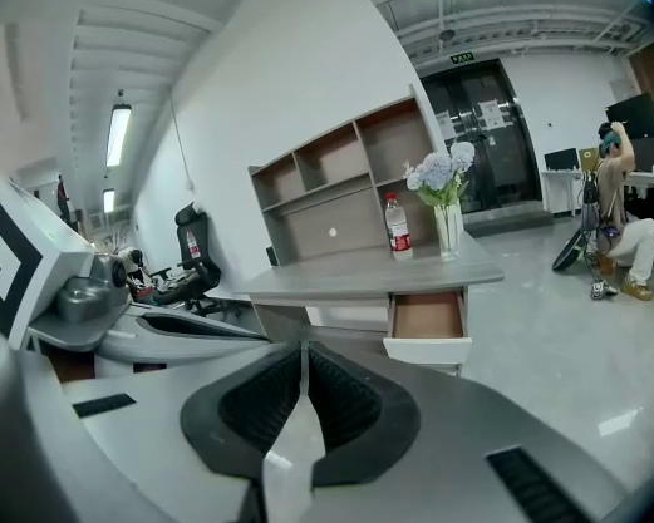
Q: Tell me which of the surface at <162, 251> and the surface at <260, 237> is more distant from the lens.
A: The surface at <162, 251>.
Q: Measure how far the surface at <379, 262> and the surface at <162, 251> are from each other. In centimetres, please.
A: Roughly 342.7 centimeters.
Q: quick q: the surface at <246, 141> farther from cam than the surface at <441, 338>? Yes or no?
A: Yes.
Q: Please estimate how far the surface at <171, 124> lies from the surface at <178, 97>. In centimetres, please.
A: Roughly 33.1 centimeters.
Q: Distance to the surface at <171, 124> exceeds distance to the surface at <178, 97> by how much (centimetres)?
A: Roughly 18.4 centimeters.
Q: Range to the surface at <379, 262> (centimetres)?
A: Roughly 68.4 centimeters.
